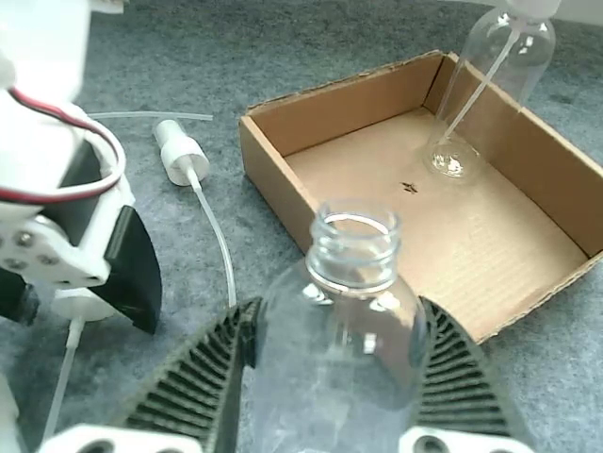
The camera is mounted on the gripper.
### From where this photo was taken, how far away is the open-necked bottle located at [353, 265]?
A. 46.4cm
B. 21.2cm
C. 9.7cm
C.

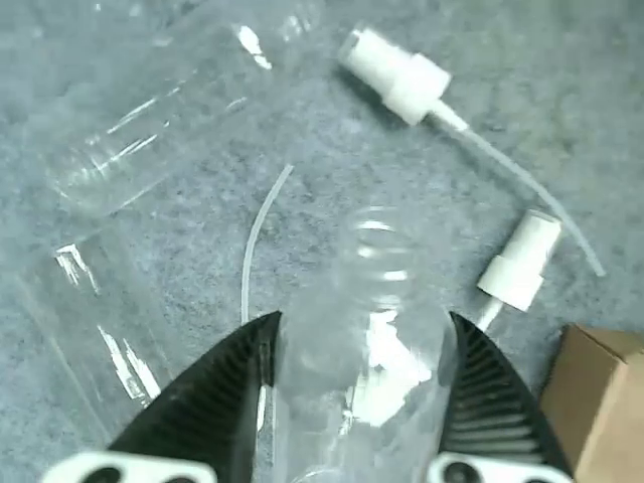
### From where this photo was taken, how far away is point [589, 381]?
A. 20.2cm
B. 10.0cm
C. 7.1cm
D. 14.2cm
A.

